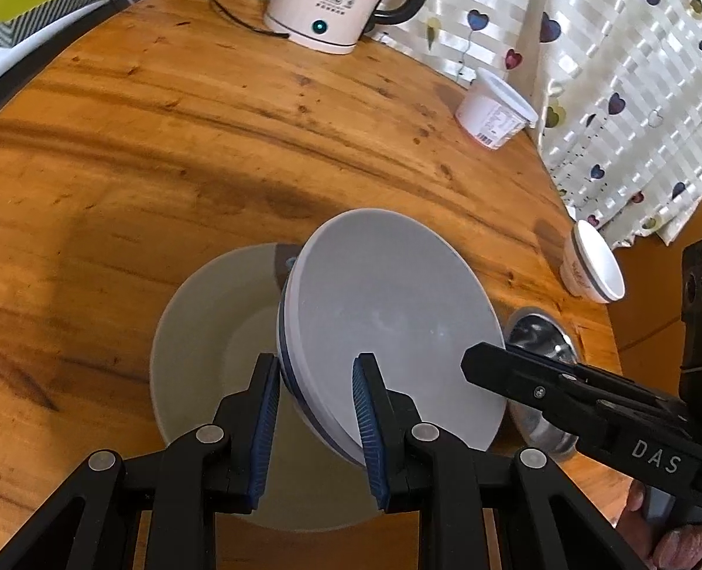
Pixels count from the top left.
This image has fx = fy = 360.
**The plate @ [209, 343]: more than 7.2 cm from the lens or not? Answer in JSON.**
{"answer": true}

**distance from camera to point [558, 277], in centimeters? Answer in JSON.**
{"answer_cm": 41.1}

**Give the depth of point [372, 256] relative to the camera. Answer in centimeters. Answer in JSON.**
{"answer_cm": 16.3}

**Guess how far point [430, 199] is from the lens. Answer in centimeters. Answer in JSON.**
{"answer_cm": 34.6}

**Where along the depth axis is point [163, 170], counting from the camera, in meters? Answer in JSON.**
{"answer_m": 0.220}

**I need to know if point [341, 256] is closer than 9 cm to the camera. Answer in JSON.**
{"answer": false}

